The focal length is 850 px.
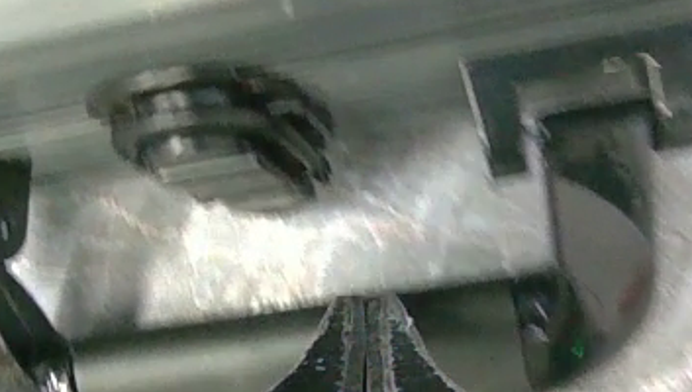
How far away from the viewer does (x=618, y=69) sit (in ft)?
0.425

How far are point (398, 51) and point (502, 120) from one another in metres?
0.021

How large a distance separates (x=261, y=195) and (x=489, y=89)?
0.142ft

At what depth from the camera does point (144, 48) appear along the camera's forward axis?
0.366ft

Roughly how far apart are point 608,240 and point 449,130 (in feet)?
0.163

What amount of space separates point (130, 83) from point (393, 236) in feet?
0.249

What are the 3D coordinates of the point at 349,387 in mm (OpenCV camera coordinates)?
(1, 22, 99)

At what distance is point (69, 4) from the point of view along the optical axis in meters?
0.102

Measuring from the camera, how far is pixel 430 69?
5.35 inches

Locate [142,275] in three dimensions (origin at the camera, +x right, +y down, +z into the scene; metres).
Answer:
(-0.046, 0.018, 0.193)

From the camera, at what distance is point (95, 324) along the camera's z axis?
0.194 meters

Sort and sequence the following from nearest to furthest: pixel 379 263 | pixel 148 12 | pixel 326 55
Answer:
pixel 148 12, pixel 326 55, pixel 379 263

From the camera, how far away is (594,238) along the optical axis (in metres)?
0.141

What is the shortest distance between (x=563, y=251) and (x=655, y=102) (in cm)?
3.0

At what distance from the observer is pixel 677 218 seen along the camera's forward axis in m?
0.170

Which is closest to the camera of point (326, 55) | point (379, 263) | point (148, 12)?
point (148, 12)

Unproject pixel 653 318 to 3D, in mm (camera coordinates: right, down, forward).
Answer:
(62, 25, 168)

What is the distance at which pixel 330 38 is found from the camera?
0.116 meters

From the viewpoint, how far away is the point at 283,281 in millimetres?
186

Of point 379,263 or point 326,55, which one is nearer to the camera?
point 326,55

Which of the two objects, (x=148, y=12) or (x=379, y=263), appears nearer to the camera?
(x=148, y=12)

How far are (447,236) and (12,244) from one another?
0.281 feet

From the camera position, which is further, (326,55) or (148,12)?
(326,55)
